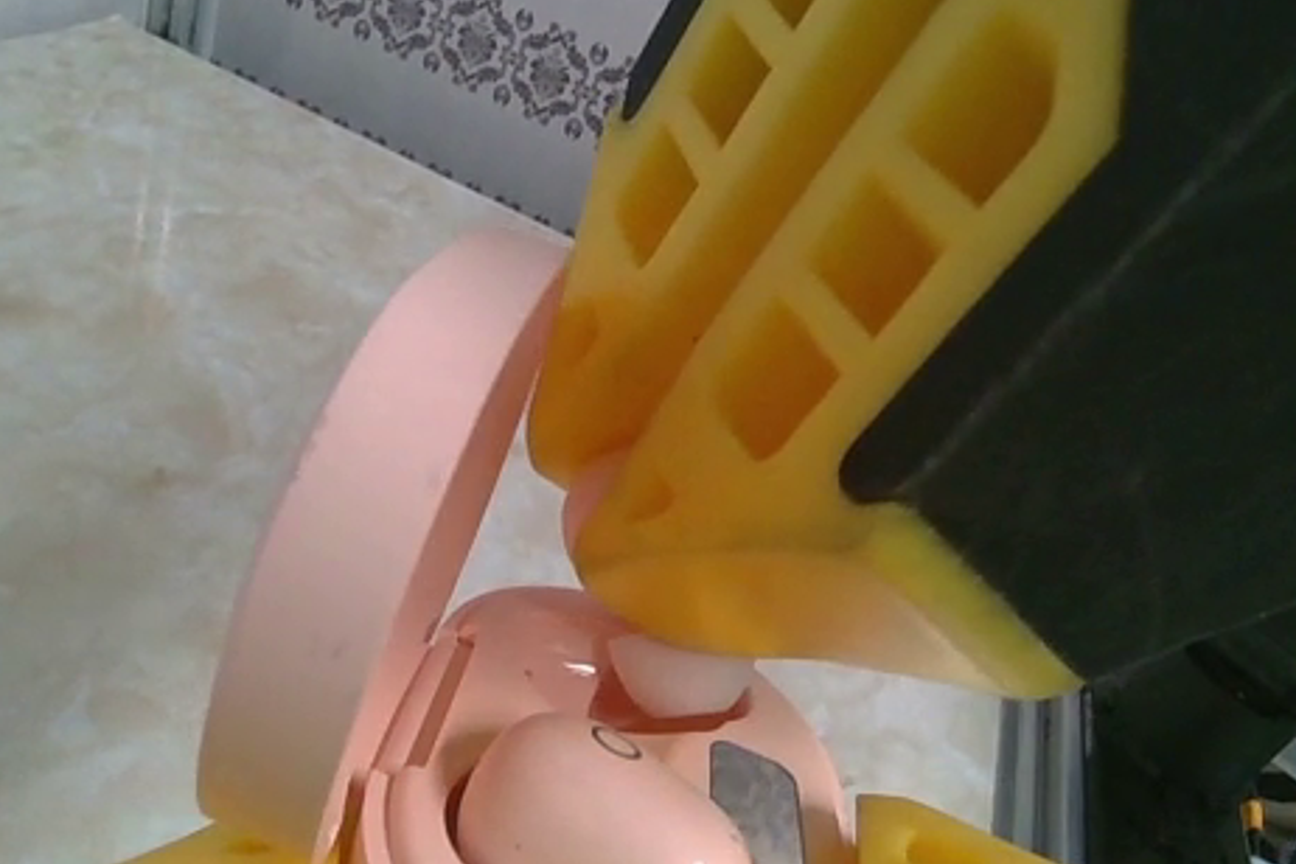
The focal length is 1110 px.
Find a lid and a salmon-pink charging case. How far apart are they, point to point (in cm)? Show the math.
Lid: pixel (368, 540), depth ≈ 6.5 cm
Salmon-pink charging case: pixel (354, 708), depth ≈ 6.6 cm
Difference across the image ≈ 1.0 cm
Depth difference = 6.6 − 6.5 = 0.1 cm
Distance = √(difference across the image² + depth difference²) = √(1.0² + 0.1²) = 1.0 cm
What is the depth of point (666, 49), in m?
0.102
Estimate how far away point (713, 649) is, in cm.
9.7
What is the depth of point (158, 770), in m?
0.342
